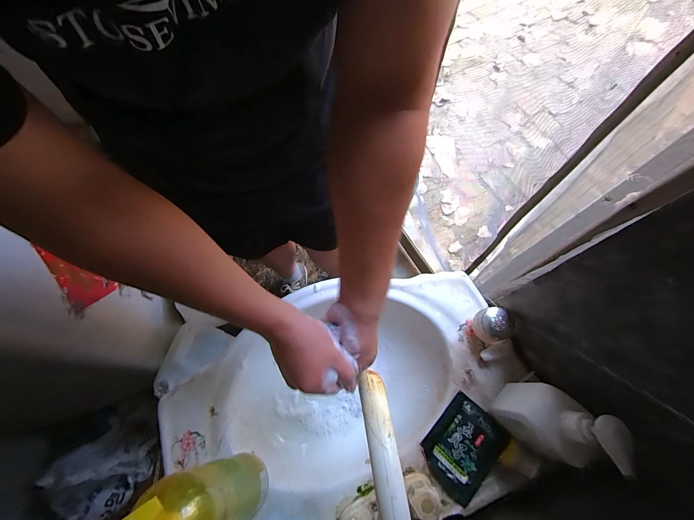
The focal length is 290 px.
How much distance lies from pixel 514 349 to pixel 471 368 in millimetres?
78

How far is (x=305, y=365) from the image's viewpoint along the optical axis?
352mm

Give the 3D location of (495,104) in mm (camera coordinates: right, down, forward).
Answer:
(867, -909, 1707)

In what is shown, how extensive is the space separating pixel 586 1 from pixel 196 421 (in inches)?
112.14

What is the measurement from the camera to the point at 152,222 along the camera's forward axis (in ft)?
0.950

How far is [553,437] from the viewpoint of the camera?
338mm

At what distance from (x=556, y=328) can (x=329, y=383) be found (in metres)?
0.310

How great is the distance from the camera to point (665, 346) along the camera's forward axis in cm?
27.5

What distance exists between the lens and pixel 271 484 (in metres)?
0.431

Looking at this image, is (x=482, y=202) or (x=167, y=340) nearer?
(x=167, y=340)

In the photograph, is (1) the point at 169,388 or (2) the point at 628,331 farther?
(1) the point at 169,388

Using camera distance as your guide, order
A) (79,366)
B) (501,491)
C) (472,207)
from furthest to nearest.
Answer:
(472,207), (79,366), (501,491)

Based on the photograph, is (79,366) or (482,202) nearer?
(79,366)

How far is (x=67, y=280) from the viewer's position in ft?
2.251

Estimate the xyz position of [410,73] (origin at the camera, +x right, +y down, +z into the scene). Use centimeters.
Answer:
(5.7, -16.8, 26.4)

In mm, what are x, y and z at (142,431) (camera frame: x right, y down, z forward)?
(-714, 597, 1017)

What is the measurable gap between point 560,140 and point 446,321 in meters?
1.523

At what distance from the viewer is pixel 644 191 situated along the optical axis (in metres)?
0.371

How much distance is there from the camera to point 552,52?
1.735 metres

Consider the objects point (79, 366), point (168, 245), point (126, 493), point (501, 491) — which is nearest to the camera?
point (168, 245)

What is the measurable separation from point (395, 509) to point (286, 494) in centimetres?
29.4

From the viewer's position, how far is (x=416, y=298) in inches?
21.10

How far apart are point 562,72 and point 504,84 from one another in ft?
1.013
